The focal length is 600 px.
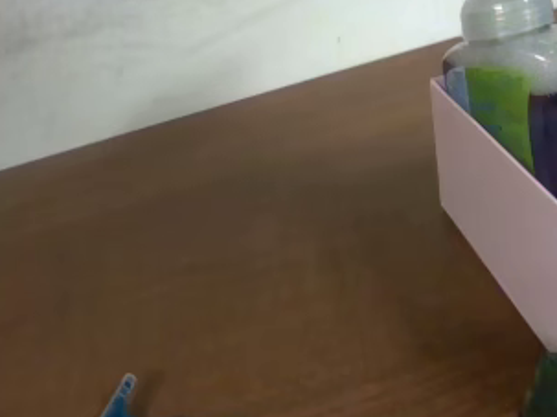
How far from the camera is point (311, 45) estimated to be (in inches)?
24.05

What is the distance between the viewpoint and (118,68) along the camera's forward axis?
591 millimetres

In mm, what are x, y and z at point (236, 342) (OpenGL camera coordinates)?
(-25, -77, -347)

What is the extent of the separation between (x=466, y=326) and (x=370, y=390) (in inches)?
2.47

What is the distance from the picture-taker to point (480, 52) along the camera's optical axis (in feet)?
0.98

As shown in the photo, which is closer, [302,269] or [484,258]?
[484,258]

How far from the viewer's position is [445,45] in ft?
2.03

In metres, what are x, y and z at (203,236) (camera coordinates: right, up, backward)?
(-0.056, -0.020, -0.441)

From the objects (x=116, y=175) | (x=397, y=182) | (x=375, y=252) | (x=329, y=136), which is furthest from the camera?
(x=116, y=175)

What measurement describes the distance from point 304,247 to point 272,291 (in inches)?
1.69

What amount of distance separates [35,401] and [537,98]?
314 mm

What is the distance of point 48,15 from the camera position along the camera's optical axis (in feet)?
1.81

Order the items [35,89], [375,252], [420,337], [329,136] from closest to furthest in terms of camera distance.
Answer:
1. [420,337]
2. [375,252]
3. [329,136]
4. [35,89]

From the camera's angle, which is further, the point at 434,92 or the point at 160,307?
the point at 160,307

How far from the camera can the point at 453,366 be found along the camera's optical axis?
0.991 feet

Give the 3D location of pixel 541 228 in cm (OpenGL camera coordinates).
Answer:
(11.1, -0.8, -26.0)

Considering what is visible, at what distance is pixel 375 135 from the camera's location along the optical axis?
503mm

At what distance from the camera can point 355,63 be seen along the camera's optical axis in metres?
0.63

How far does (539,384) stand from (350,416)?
20.8 cm

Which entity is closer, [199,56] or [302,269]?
[302,269]

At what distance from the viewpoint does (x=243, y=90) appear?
0.62m

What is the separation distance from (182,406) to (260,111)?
1.130 ft

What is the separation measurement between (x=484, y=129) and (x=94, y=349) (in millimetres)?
260
